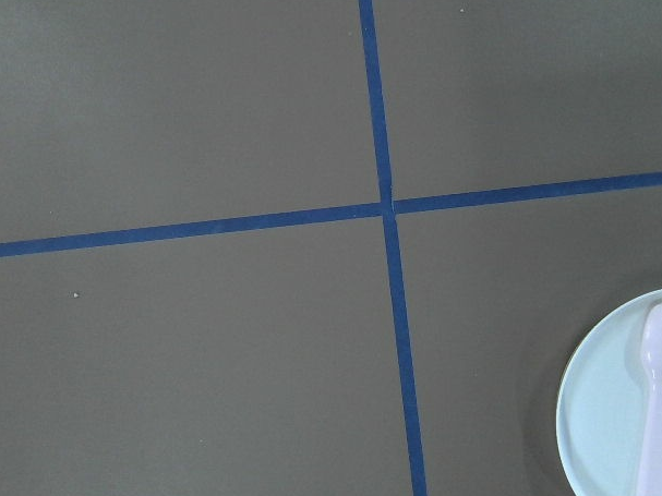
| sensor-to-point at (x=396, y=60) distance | 372 mm. |
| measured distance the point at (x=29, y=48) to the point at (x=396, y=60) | 275 mm. |
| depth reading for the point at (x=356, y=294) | 368 mm. |
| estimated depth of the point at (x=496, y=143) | 369 mm. |
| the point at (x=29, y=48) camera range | 379 mm. |
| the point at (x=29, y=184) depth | 376 mm. |
